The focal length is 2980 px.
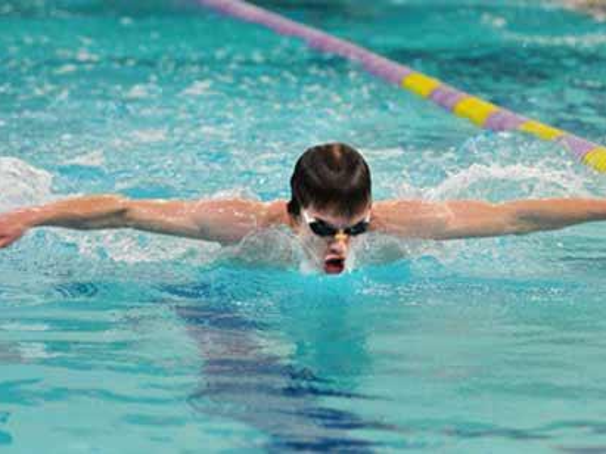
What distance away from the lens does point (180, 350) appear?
7.03 meters

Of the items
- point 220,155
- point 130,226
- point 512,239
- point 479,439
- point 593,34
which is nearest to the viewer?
point 479,439

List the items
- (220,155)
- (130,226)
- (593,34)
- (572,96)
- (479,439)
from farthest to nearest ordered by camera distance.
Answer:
1. (593,34)
2. (572,96)
3. (220,155)
4. (130,226)
5. (479,439)

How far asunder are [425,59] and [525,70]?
947 millimetres

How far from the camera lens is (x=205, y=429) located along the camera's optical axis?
233 inches

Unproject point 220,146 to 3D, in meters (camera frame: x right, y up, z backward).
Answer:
(-0.35, 0.34, -12.52)

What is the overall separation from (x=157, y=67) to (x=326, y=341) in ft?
31.6

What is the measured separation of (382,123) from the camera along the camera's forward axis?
1403 centimetres

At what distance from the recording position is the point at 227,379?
6.54m

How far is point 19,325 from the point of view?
7.45m

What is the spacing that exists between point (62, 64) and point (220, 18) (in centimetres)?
423

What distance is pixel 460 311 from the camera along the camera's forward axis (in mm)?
7806

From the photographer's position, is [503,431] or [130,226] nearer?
[503,431]

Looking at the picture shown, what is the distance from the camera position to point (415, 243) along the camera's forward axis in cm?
826

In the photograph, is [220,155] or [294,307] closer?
[294,307]

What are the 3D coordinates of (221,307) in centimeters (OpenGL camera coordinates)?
(-21, -21, -782)

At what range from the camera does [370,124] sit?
1389 cm

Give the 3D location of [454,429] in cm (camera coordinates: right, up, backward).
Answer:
(30, -41, -597)

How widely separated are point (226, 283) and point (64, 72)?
26.7ft

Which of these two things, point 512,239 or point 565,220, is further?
point 512,239

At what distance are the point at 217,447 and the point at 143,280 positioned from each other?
2.70 metres

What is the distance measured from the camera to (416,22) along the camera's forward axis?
20.7 meters

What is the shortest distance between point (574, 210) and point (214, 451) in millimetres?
2348
